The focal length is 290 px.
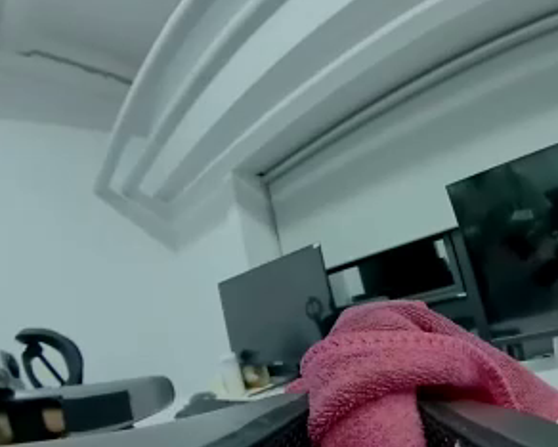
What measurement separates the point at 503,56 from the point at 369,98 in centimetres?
53.1

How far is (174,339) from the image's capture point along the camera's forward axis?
1.791 m

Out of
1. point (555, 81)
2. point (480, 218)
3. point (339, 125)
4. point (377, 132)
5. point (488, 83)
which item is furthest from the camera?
point (339, 125)

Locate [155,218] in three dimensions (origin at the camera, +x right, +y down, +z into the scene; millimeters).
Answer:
(-853, -40, 2033)

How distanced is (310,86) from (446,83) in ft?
1.746

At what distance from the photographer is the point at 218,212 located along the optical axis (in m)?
1.634

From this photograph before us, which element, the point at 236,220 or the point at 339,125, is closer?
the point at 339,125

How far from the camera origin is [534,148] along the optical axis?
670mm

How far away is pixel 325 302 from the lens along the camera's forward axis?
812 millimetres

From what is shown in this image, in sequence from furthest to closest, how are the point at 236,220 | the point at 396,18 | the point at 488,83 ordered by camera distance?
1. the point at 236,220
2. the point at 396,18
3. the point at 488,83

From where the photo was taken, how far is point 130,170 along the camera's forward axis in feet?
5.736

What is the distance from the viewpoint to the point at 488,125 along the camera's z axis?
2.575ft

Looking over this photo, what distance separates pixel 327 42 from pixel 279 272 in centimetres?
88.0

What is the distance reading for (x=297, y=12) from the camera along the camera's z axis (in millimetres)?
1063

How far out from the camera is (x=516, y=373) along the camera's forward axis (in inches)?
3.26

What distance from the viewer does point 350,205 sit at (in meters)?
1.206

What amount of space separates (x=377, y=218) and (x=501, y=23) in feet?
2.804

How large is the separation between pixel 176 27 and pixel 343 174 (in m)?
0.850

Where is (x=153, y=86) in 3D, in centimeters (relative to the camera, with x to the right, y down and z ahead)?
(-52.5, -54.9, 115.3)

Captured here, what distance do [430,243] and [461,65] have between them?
0.685m

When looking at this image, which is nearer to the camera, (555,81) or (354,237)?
(555,81)

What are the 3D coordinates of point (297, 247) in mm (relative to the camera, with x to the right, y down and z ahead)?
(88, 119, 1446)

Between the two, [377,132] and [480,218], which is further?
[377,132]
